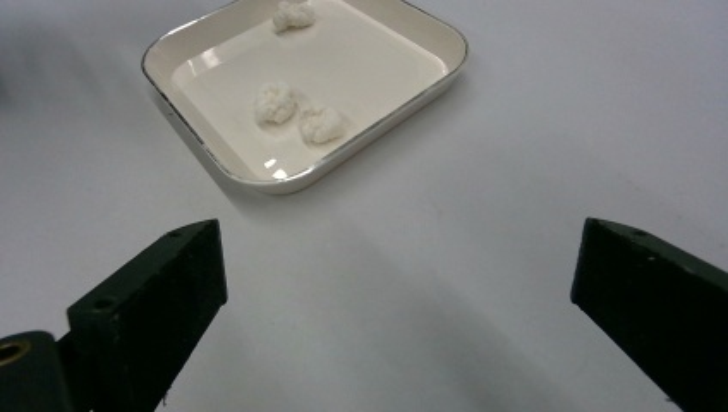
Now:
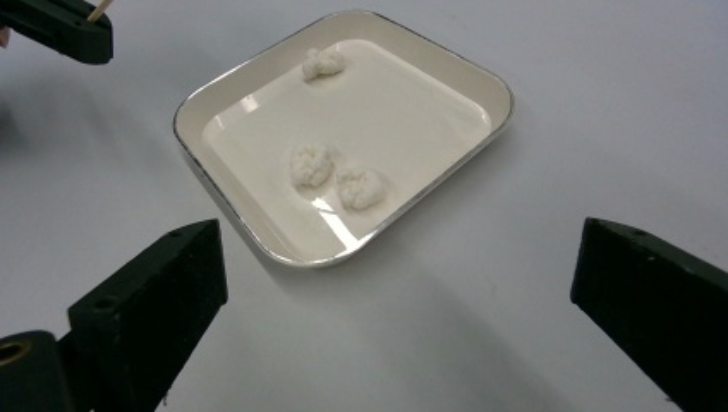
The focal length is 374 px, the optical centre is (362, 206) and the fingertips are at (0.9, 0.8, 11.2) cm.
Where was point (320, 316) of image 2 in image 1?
[275, 235]
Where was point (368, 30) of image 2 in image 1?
out of view
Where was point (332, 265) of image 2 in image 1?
[288, 190]
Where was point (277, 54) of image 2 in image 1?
[249, 4]
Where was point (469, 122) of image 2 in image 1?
[427, 71]
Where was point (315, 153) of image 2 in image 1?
[279, 91]
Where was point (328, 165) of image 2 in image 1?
[292, 104]
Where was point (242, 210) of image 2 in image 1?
[205, 139]
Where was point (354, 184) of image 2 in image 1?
[315, 119]
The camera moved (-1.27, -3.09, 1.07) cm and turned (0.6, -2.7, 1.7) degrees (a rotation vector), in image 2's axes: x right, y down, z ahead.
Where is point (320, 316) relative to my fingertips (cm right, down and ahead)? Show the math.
In image 1: (275, 235)
Lens distortion: small
Without the rotation = (275, 235) rotated by (-0.6, 2.7, -1.7) degrees = (294, 241)
Shift in y = 241 - 316 = -75 px
Pixels from centre = 241 - 206 = 35 px
Depth = (focal length × move down - pixels from centre × move ahead) / shift = (374 × (-3.09) - 35 × 1.07) / (-75) = (-1155.66 - 37.45) / (-75) = -1193.11 / (-75) = 15.9 cm
Right of the camera = (x - centre x) × depth / focal length = (320 - 362) × 15.9 / 374 = -1.8 cm
Down from the camera = (y - centre y) × depth / focal length = (316 - 206) × 15.9 / 374 = 4.7 cm
Offset = (right, down, depth) - fingertips = (-1.8, 4.7, 15.9) - (0.9, 0.8, 11.2) = (-2.7, 3.9, 4.7) cm
Would the fingertips close on that exact spot? no
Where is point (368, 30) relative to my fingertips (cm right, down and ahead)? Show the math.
In image 1: out of view, so can't triangulate
Estimated depth ≈ 25.1 cm
Right of the camera ≈ 0.4 cm
Down from the camera ≈ -12.0 cm
Offset = (right, down, depth) - fingertips = (0.4, -12.0, 25.1) - (0.9, 0.8, 11.2) = (-0.5, -12.8, 13.9) cm
Would the fingertips close on that exact spot? no
